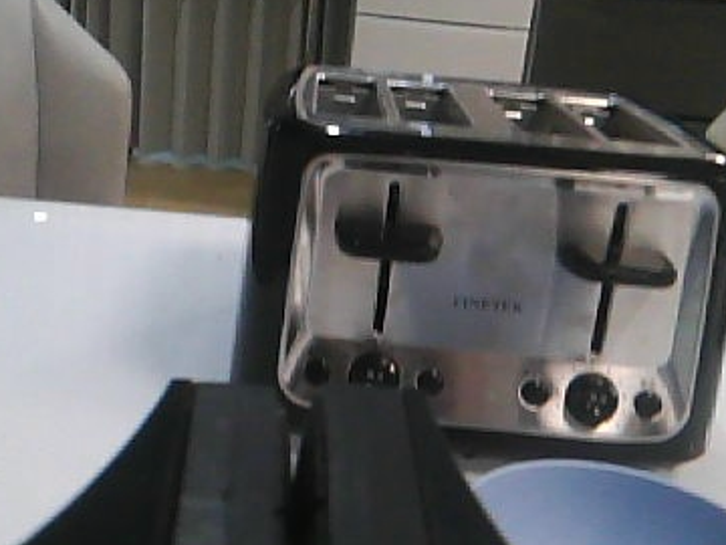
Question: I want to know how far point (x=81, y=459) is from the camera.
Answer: 506 millimeters

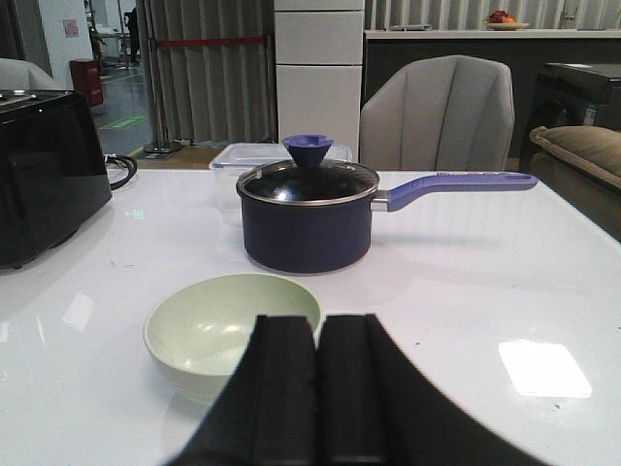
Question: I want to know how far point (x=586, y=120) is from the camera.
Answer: 1751 millimeters

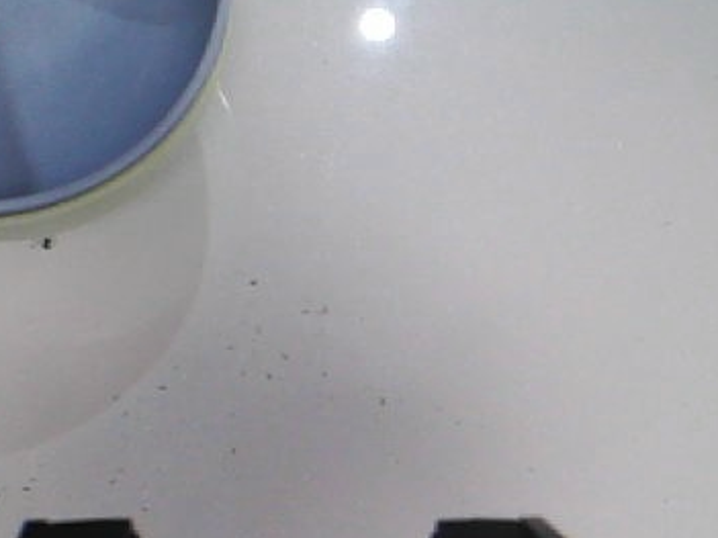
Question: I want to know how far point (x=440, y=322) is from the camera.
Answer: 312 millimeters

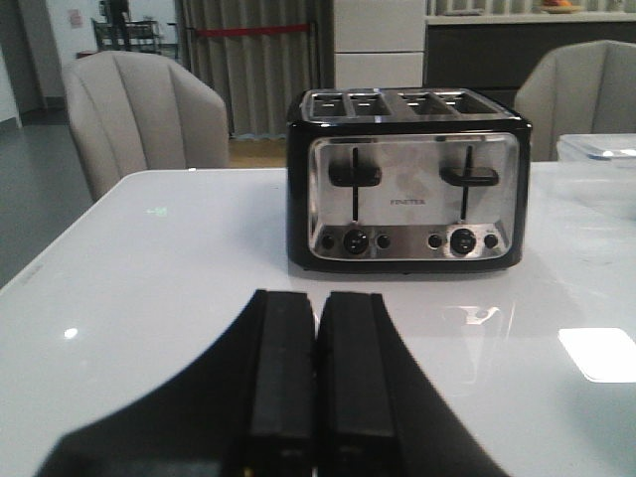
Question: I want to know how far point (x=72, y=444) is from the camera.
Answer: 60 millimeters

